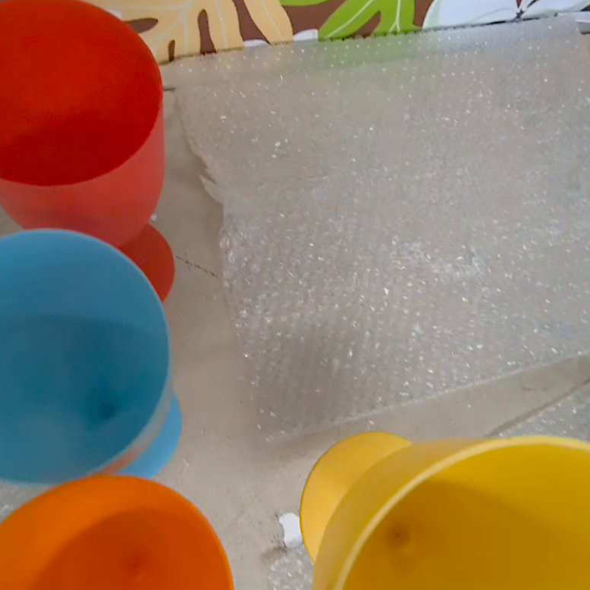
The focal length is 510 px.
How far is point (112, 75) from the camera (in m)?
0.228
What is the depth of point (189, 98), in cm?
40.0
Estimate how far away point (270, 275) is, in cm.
37.7
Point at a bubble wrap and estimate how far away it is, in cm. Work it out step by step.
Pixel: (447, 232)
Edges: (393, 36), (478, 382)
Size in the image = sqrt((478 - 393)^2 + (382 - 36)^2) = 356 px
Actual size: about 30.1 cm
Depth = focal length * actual size / size in the image = 510 * 30.1 / 356 = 43.1 cm
